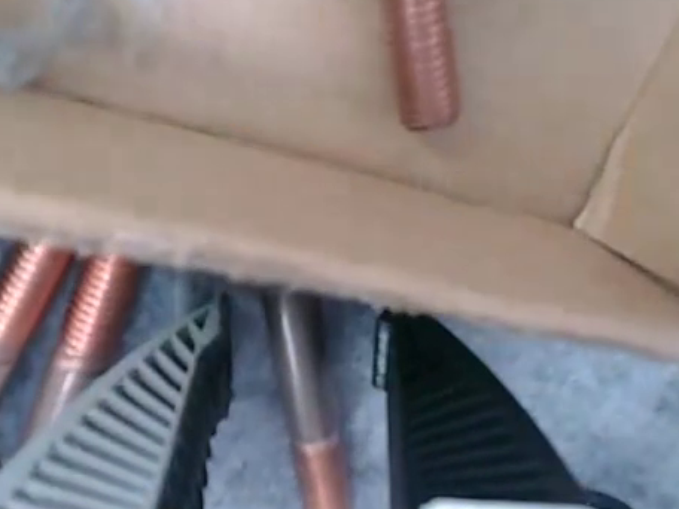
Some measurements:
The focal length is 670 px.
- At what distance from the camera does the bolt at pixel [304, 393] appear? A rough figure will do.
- Depth: 117 mm.
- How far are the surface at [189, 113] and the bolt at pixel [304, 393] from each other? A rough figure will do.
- About 52 mm, straight-line.
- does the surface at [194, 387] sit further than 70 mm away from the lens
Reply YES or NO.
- YES
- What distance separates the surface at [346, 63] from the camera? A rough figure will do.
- Close to 112 mm.
